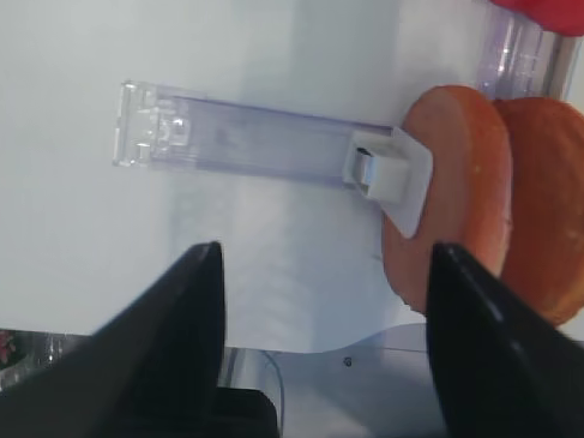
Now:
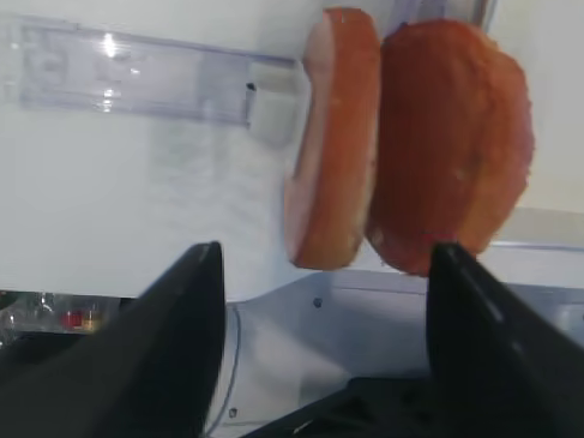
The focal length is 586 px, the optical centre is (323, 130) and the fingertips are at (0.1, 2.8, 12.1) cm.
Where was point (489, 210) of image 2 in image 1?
out of view
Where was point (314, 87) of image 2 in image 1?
[434, 154]
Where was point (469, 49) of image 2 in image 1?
[573, 124]
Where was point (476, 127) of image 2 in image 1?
out of view
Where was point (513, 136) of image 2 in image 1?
out of view
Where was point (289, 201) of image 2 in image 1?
[409, 258]
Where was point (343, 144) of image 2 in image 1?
[486, 205]
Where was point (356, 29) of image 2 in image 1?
[480, 105]
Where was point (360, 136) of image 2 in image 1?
[498, 198]
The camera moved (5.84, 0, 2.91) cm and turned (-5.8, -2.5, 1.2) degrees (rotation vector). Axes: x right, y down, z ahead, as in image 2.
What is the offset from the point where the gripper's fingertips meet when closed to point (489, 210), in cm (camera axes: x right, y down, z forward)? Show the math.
Same point in image 1: out of view, so can't triangulate
Estimated depth ≈ 18.3 cm
Right of the camera = (x - centre x) × depth / focal length = (489 - 323) × 18.3 / 586 = 5.2 cm
Down from the camera = (y - centre y) × depth / focal length = (210 - 130) × 18.3 / 586 = 2.5 cm
From the fingertips = (right, down, depth) - fingertips = (5.2, 2.5, 18.3) - (0.1, 2.8, 12.1) = (5.1, -0.3, 6.2) cm
If I closed now, would that point be between the fingertips? no
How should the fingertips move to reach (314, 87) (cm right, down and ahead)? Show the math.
Same point in image 1: (434, 154)
Lens distortion: small
Without the rotation = (434, 154) rotated by (5.8, 2.5, -1.2) degrees = (461, 92)
Parallax in x = 461 - 314 = 147 px
Pixels from centre = 461 - 323 = 138 px
Depth = (focal length × move right - pixels from centre × move ahead) / parallax = (586 × 5.84 - 138 × 2.91) / 147 = (3422.24 - 401.58) / 147 = 3020.66 / 147 = 20.5 cm
Right of the camera = (x - centre x) × depth / focal length = (314 - 323) × 20.5 / 586 = -0.3 cm
Down from the camera = (y - centre y) × depth / focal length = (87 - 130) × 20.5 / 586 = -1.5 cm
From the fingertips = (right, down, depth) - fingertips = (-0.3, -1.5, 20.5) - (0.1, 2.8, 12.1) = (-0.4, -4.3, 8.4) cm
If I closed now, would that point be between the fingertips? no
